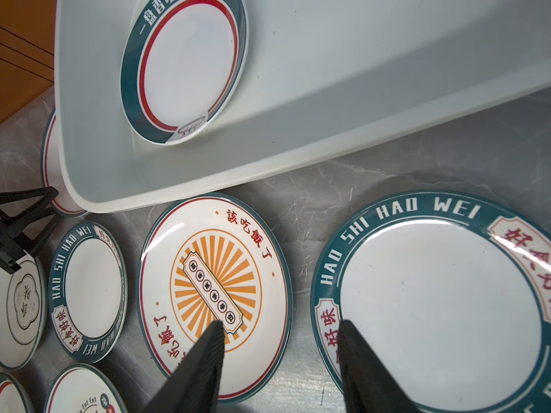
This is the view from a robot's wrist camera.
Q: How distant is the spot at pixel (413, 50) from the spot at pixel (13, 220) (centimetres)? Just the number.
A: 49.8
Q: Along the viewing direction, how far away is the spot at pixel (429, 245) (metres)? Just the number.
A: 0.181
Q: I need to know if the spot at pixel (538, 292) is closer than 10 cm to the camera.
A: no
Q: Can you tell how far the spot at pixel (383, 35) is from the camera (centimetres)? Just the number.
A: 20.3
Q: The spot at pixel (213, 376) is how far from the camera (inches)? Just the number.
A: 3.3
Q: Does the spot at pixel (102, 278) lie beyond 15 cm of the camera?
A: yes
